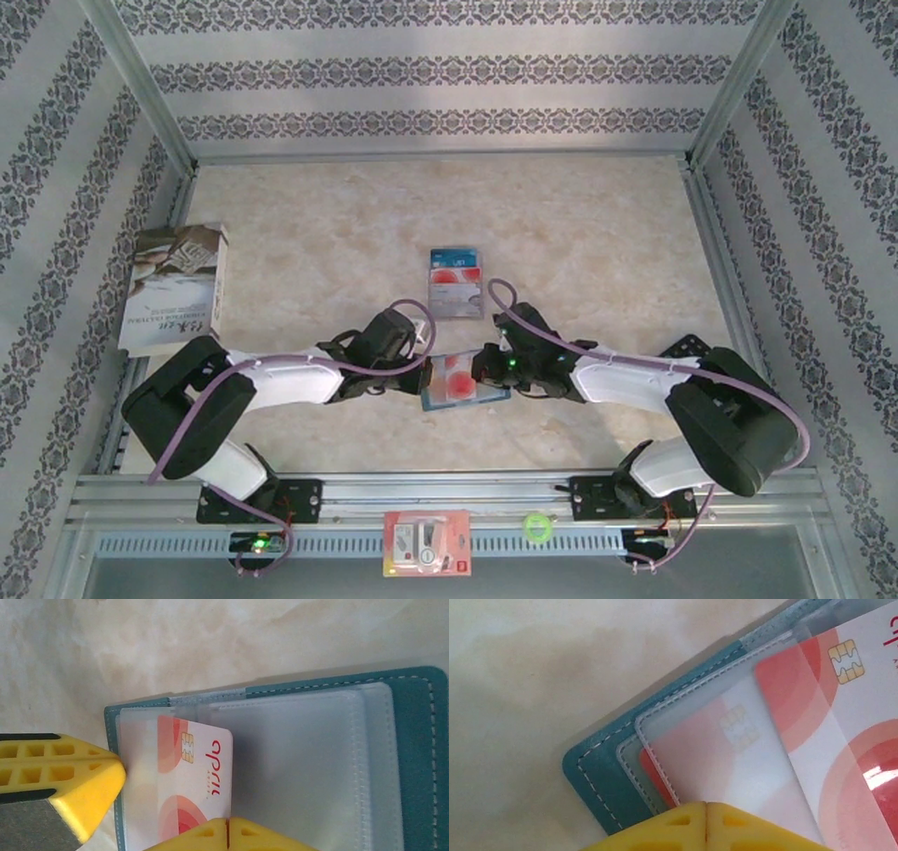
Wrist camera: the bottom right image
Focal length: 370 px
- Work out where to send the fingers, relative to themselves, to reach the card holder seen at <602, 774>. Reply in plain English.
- 2.5 cm to the left, 1.4 cm up and 0.2 cm forward from the fingertips.
